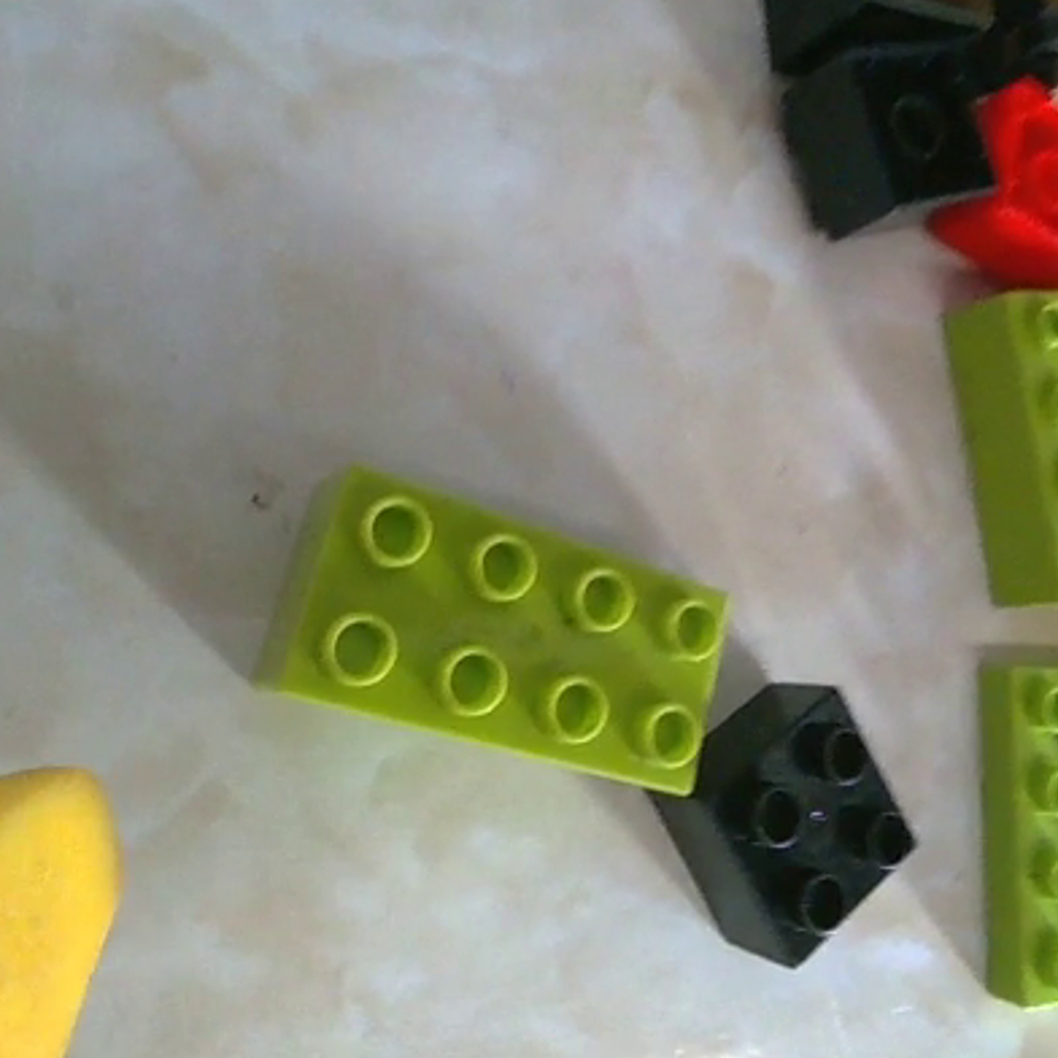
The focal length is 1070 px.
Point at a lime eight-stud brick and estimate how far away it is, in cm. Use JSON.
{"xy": [497, 649], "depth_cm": 14.8}
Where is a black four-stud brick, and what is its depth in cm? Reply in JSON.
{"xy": [802, 819], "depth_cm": 16.5}
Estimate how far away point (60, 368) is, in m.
0.145
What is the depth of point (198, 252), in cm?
15.7
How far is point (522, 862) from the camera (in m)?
0.165
